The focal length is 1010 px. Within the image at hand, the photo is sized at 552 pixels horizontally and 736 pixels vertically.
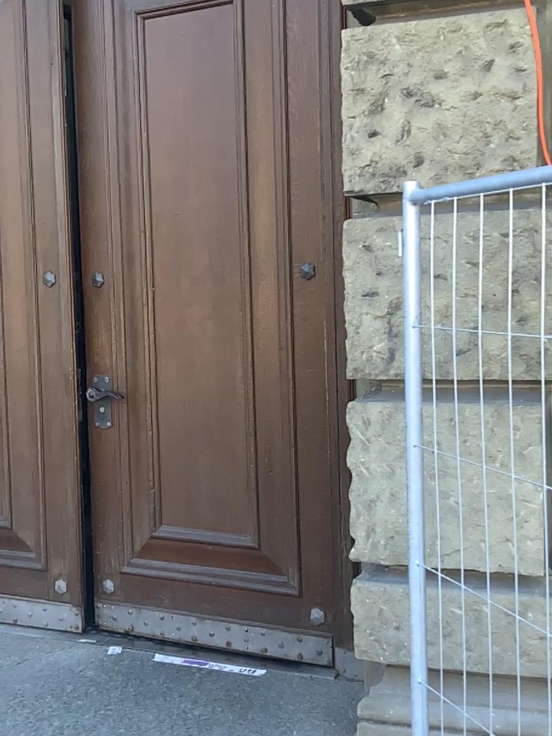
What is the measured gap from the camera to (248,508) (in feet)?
12.7

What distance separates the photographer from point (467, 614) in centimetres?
276

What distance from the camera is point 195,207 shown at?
3.86m

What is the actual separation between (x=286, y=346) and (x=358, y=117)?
1207 millimetres

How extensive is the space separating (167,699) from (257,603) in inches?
21.7

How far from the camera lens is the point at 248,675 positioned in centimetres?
368

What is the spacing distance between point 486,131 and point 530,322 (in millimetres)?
511

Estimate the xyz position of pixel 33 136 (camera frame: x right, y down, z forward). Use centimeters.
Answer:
(-99, -94, 405)

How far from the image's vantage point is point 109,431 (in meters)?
4.12

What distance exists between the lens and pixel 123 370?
13.4ft

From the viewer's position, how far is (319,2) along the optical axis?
3.56 m

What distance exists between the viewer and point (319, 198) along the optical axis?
3.60 m

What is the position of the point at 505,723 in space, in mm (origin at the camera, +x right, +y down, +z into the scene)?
(602, 930, 2715)

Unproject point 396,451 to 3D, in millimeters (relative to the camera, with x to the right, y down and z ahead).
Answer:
(327, 226, 2778)

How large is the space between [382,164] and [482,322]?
19.3 inches

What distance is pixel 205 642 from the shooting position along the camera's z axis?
394cm
